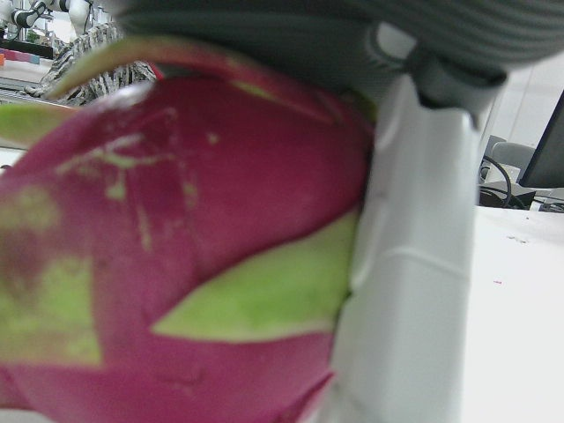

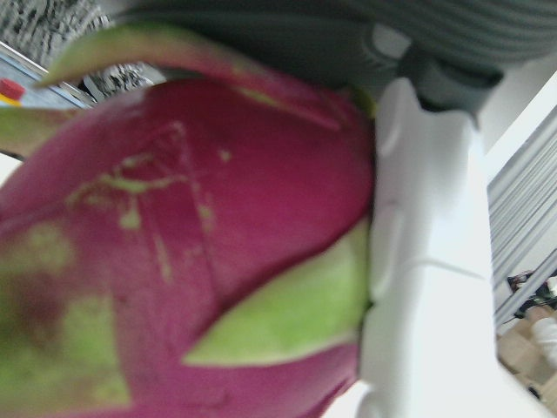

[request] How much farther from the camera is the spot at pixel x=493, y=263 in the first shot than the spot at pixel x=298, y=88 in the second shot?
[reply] 0.297 m
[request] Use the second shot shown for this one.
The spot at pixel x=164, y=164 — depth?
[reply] 0.066 m
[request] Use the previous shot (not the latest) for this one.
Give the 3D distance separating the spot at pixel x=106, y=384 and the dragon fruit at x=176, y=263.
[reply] 0.025 m
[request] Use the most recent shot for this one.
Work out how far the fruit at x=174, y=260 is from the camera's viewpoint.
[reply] 0.065 m
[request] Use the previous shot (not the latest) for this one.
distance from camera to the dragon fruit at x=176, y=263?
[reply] 0.068 m
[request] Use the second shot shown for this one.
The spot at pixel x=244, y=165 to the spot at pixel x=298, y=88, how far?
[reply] 0.020 m
